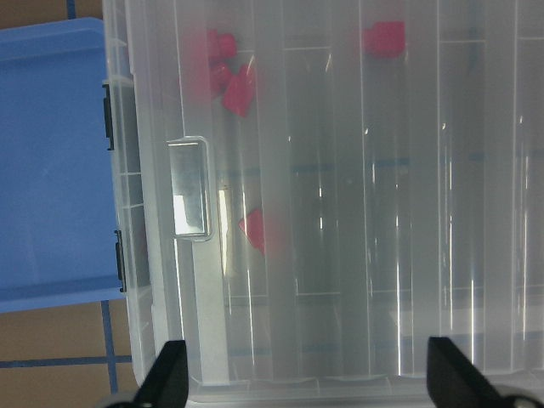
camera depth of the surface at [87, 234] ... 0.50 m
the surface at [70, 21] depth (from camera) ... 0.45 m
the surface at [73, 286] distance from lens ... 0.50 m
depth at the surface at [44, 315] ... 0.51 m
the surface at [95, 190] depth ... 0.49 m
